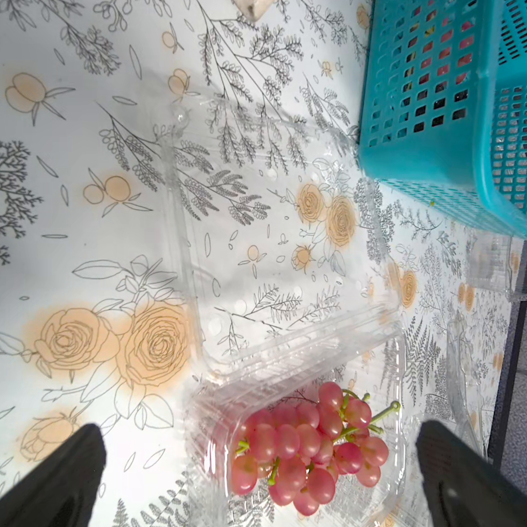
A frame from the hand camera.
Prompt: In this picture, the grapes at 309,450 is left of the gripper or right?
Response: Right, judging by the image.

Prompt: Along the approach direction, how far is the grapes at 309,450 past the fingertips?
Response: Approx. 71 mm.

